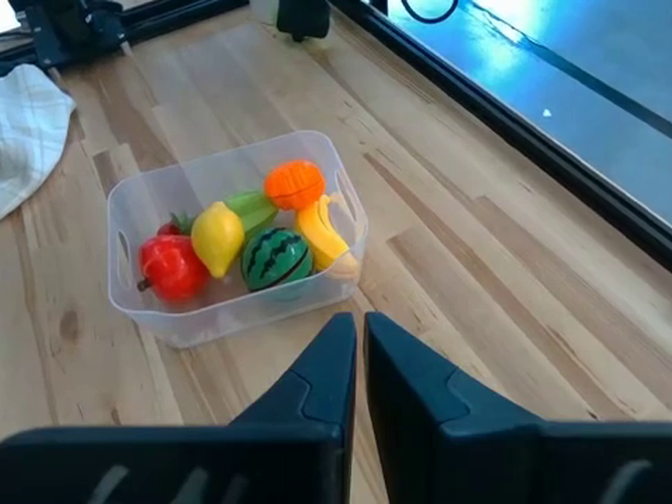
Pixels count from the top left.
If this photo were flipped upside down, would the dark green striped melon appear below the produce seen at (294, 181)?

no

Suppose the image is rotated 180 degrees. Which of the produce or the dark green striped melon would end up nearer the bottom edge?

the produce

